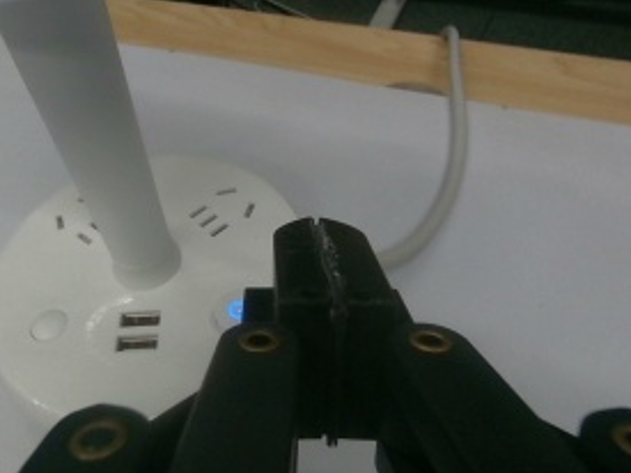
Input: Say the depth of point (x=393, y=191). Reply in plain English.
Output: Measured from the camera, point (x=393, y=191) is 0.240 metres away.
Input: the depth at point (x=602, y=8)? Reply in plain English.
Output: The distance from the camera to point (x=602, y=8) comes out to 1.709 metres.
Input: the depth at point (x=111, y=67)? Reply in plain English.
Output: Point (x=111, y=67) has a depth from the camera of 0.111 metres.
Input: Estimate the distance from the camera to point (x=421, y=168). Reply in plain English.
Output: The depth at point (x=421, y=168) is 0.250 metres.
Input: Tell me if point (x=565, y=256) is nearer to the camera than 0.51 metres. Return a boolean.
Output: true
